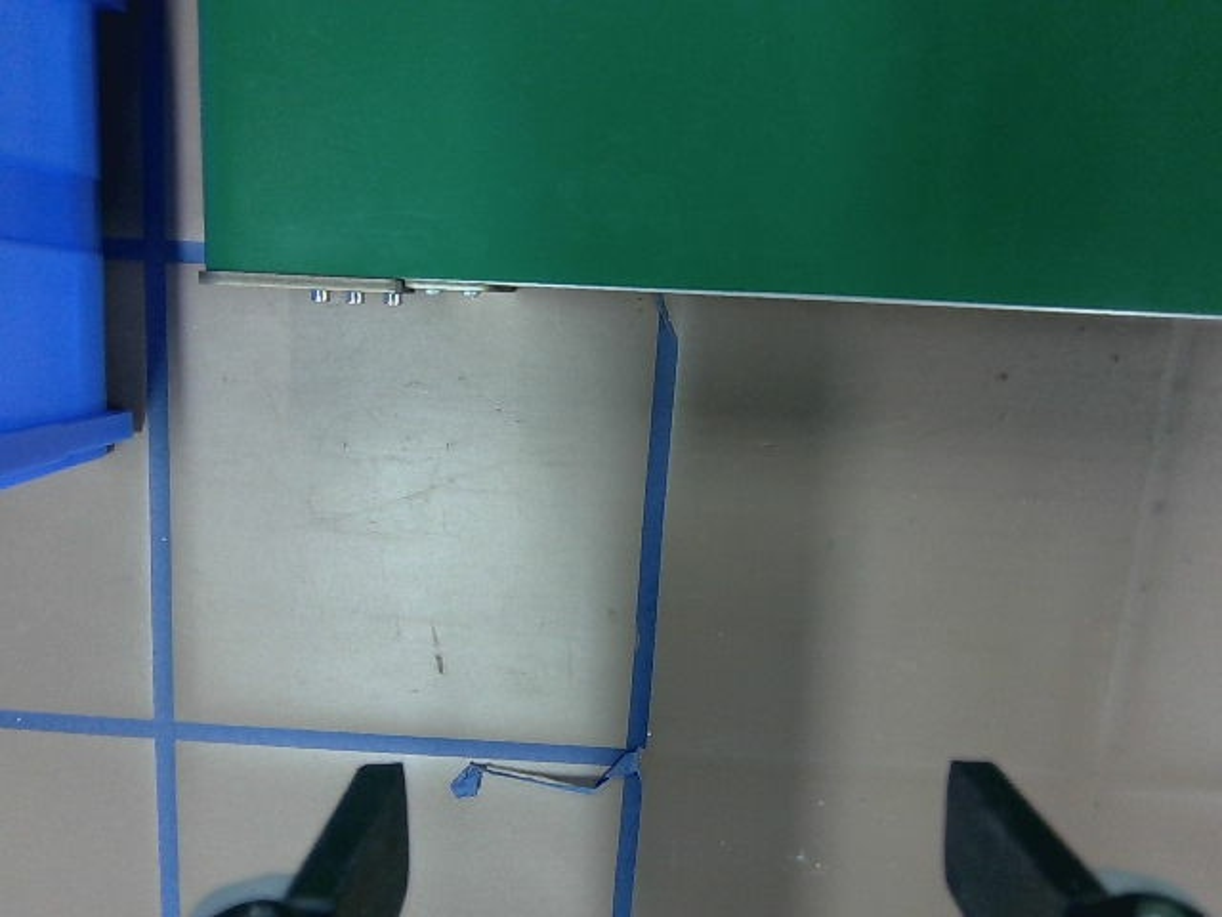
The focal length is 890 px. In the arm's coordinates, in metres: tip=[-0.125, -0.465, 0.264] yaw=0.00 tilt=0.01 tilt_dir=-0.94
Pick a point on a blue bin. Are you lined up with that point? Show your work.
Blue bin: at (58, 425)
Going straight down, the gripper lands at: (641, 510)
Offset right in the picture ≈ -0.244 m
Offset up in the picture ≈ 0.052 m
Picture right, in the arm's axes = (cos(yaw), sin(yaw)) = (cos(0.00), sin(0.00)) = (1.000, 0.000)
Picture up, in the arm's axes = (-sin(yaw), cos(yaw)) = (0.000, 1.000)
Move = offset right × picture right + offset up × picture up = -0.244 × (1.000, 0.000) + 0.052 × (0.000, 1.000) = (-0.244, 0.052) m
Target = tip + move = (-0.125, -0.465) + (-0.244, 0.052) = (-0.369, -0.413) m
Distance to move = √((-0.244)² + 0.052²) = 0.249 m
Lined up (within 0.02 m)? 0.249 ≥ 0.02, so no
